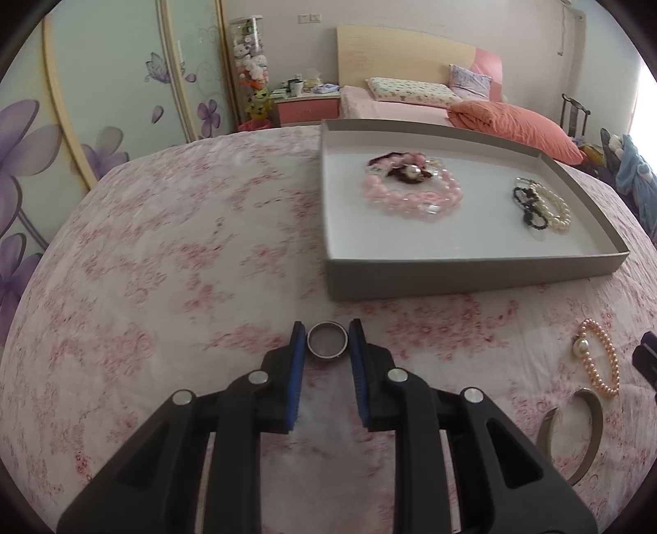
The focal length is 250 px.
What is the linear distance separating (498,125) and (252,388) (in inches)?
49.41

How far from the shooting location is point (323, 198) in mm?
158

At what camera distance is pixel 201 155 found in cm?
28.7

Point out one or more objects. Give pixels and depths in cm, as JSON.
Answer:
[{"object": "bedspread", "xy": [164, 254], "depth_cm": 17.1}, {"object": "tray", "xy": [451, 273], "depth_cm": 12.0}]

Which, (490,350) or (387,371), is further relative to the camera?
(490,350)

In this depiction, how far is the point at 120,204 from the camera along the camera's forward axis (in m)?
0.23

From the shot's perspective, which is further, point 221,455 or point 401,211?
point 401,211

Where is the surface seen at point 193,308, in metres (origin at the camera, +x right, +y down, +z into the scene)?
(-0.084, 0.025, 0.140)

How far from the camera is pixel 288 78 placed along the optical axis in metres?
1.63

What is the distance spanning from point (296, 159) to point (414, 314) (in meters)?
0.20

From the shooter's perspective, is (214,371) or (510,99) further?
(510,99)

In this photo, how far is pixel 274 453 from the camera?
0.297ft

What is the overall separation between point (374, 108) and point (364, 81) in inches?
25.01

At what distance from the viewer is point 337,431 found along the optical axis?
98 mm

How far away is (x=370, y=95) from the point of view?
1466 mm

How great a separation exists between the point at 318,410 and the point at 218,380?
0.176 feet

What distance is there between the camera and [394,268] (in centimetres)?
11.6

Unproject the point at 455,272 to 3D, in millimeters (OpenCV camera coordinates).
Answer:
(67, 2, 120)
